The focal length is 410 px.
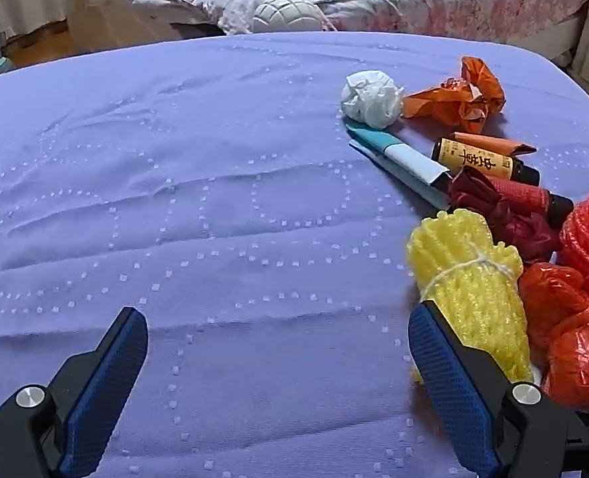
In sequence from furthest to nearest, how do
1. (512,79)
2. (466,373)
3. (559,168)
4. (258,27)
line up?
(258,27)
(512,79)
(559,168)
(466,373)

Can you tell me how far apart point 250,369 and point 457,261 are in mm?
94

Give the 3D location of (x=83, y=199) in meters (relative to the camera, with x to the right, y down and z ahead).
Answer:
(-0.132, -0.023, 0.231)

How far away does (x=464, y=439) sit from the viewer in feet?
0.249

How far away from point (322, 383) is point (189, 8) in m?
0.602

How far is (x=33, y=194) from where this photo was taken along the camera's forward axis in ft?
0.768

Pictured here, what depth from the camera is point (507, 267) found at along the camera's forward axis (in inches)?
5.92

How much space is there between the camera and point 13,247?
204mm

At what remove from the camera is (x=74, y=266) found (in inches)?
7.76

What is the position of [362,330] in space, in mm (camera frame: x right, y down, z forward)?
(30, 41, 178)

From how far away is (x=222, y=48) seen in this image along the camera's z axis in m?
0.363

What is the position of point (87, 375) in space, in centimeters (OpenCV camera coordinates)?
(-4.6, 3.2, 8.1)

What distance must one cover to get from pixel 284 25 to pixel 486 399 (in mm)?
457

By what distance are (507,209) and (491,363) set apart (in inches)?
5.13

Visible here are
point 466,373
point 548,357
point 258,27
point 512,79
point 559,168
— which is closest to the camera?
point 466,373

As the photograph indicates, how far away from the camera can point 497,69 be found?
347 mm

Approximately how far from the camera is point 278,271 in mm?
198

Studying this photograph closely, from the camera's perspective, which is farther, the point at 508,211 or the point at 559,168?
the point at 559,168

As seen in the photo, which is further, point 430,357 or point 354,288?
point 354,288

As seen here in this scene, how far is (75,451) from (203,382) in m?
0.102

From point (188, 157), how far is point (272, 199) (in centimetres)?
6.7

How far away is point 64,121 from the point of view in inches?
11.47

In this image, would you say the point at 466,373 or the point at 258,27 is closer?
the point at 466,373
